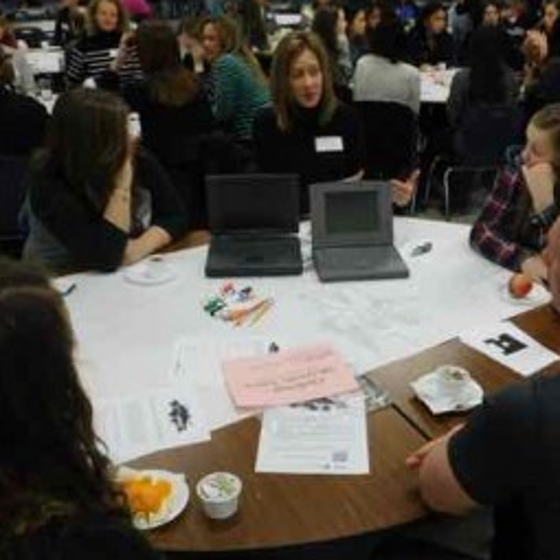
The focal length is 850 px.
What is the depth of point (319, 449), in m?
1.678
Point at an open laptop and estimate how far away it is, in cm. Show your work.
Location: (253, 225)
Edges: (251, 275), (253, 174)
Apparent span = sqrt((253 - 251)^2 + (275 - 174)^2) = 101 px
Physical span ≈ 28.5 cm
Distance = focal length * physical span / apparent span = 850 * 28.5 / 101 = 239.9 cm
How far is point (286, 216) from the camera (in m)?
2.429
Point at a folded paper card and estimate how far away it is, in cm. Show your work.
Location: (288, 376)
Edges: (227, 383), (352, 372)
Apparent span = sqrt((352 - 227)^2 + (383 - 372)^2) = 125 px
Physical span ≈ 27.4 cm
Distance = focal length * physical span / apparent span = 850 * 27.4 / 125 = 186.3 cm
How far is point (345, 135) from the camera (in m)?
3.076
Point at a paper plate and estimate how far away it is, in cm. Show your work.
Location: (168, 506)
Edges: (132, 468), (176, 517)
Apparent span = sqrt((176 - 132)^2 + (517 - 468)^2) = 66 px
Physical span ≈ 11.7 cm
Distance = focal length * physical span / apparent span = 850 * 11.7 / 66 = 150.7 cm
